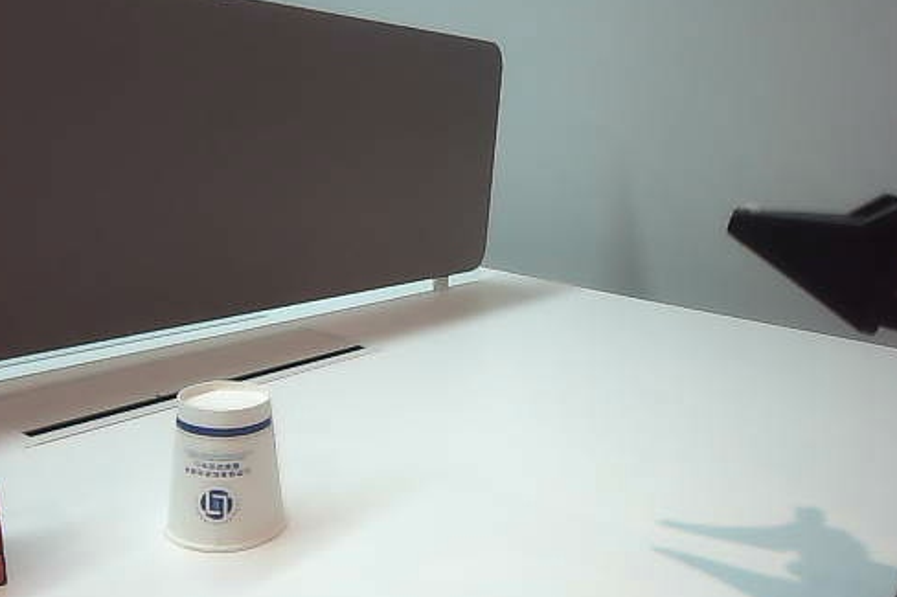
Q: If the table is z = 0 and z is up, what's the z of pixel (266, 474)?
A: It's 4.1 centimetres up.
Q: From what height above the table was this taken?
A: It's 26.4 centimetres up.
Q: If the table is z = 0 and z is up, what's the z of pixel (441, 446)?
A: Its height is 0.0 centimetres.
